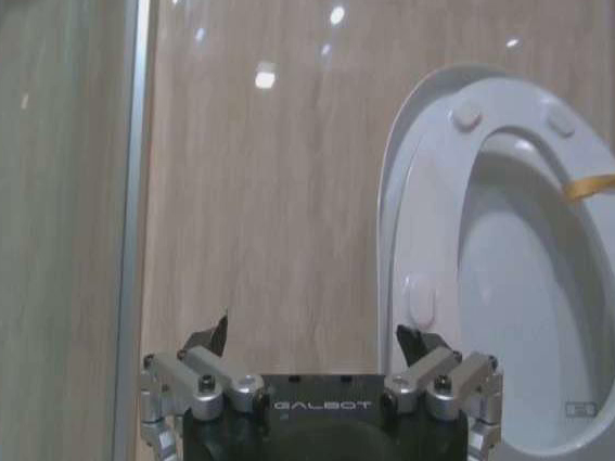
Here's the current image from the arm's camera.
I'd like the distance from the camera to the lid located at column 525, row 284.
[1] 24 cm
[2] 51 cm
[2] 51 cm
How much more distant from the viewpoint is the point at column 93, row 193 than the point at column 444, row 175?
[1] 22 cm
[2] 5 cm
[3] 11 cm
[4] 48 cm
[1] 22 cm
distance from camera to the point at column 448, row 34?
[1] 116 cm
[2] 59 cm
[3] 83 cm
[4] 163 cm
[3] 83 cm
the point at column 533, row 117 or the point at column 368, row 123 nearer to camera
[1] the point at column 533, row 117
[2] the point at column 368, row 123
[1] the point at column 533, row 117
Checking: how far is the point at column 47, row 162 from my camera right now?
[1] 14 cm
[2] 24 cm
[3] 41 cm
[4] 69 cm
[4] 69 cm
How far is the point at column 252, row 299 from me, looking through this camera?
[1] 218 cm
[2] 375 cm
[3] 127 cm
[4] 74 cm
[4] 74 cm
What's the distance between the lid located at column 525, row 284 and the point at column 93, row 193?
[1] 118 cm
[2] 184 cm
[3] 49 cm
[4] 76 cm
[4] 76 cm
